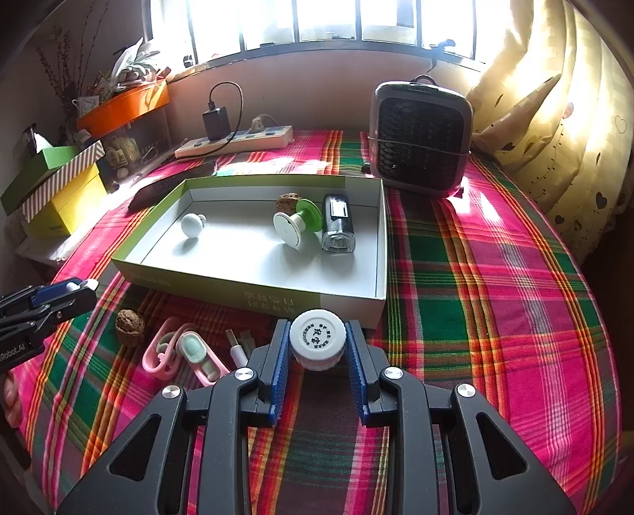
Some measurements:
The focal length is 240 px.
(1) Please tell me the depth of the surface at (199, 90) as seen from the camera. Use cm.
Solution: About 46.8 cm from the camera.
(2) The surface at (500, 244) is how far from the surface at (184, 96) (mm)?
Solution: About 761 mm, straight-line.
